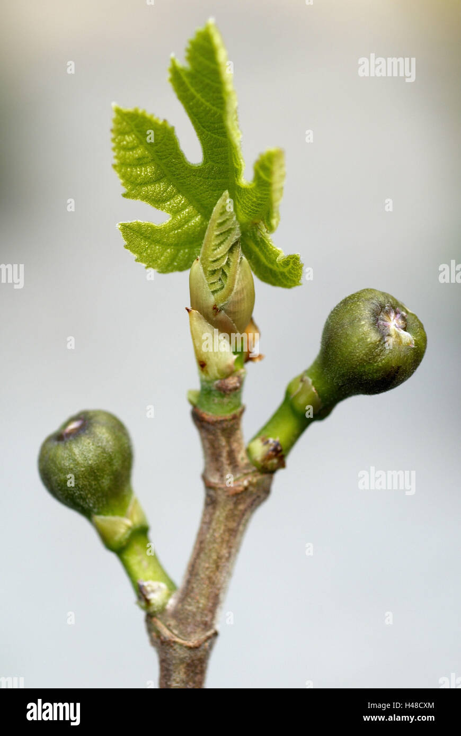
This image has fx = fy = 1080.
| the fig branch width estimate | 2.4 inches. |
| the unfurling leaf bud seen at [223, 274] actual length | 0.9 inches. |
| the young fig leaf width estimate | 1.0 inches. |
